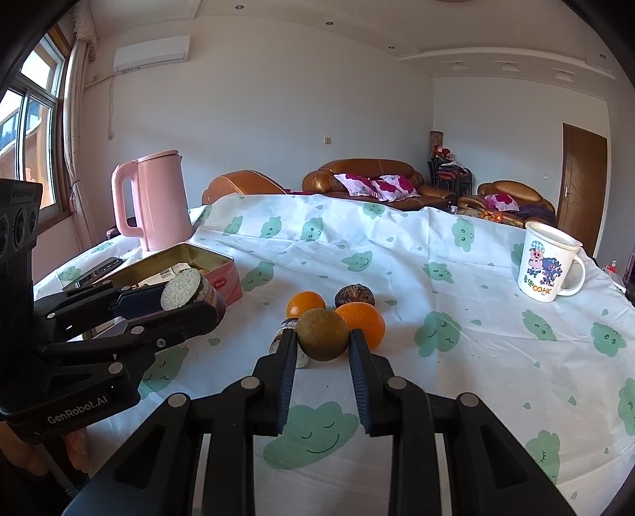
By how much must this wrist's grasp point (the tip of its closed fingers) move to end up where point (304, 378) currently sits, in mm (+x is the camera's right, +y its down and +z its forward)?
(-14, 46, 50)

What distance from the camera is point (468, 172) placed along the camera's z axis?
11.105ft

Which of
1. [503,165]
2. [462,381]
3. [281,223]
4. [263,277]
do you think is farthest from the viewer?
[503,165]

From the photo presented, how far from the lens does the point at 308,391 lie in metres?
0.168

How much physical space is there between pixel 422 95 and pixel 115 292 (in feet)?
16.562

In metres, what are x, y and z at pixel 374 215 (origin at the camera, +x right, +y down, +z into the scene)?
(0.098, -0.106, 0.430)

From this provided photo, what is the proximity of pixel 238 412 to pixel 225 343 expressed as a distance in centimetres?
16.6

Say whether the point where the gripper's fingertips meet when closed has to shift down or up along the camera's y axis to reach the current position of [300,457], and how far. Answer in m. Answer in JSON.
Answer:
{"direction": "down", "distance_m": 0.077}

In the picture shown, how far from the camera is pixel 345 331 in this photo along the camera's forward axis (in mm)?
112

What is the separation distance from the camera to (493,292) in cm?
27.3

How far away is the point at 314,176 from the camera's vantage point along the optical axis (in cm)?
265.7

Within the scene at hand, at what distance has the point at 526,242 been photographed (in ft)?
0.851

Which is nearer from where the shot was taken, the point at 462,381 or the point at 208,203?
the point at 462,381

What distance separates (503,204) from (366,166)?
1.961 m

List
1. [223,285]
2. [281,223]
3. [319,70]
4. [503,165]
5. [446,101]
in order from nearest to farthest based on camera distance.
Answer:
[223,285] < [281,223] < [319,70] < [503,165] < [446,101]

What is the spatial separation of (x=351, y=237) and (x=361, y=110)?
3324mm

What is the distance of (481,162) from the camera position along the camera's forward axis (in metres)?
3.223

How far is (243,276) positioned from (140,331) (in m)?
0.243

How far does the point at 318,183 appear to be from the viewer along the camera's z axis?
258.5 cm

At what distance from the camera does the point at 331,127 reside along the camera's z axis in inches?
107.34

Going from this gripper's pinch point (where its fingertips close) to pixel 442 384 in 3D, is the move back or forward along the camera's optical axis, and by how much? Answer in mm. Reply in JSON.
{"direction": "forward", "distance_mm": 29}

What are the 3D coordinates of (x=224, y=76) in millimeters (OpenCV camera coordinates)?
(-1009, -2069, 1779)

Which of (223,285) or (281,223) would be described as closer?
(223,285)

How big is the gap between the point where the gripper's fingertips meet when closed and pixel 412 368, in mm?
98

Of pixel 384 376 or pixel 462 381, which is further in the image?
pixel 462 381

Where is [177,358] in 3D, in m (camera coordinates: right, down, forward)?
(-0.134, 0.079, 0.189)

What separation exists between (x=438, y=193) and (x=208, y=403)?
12.421ft
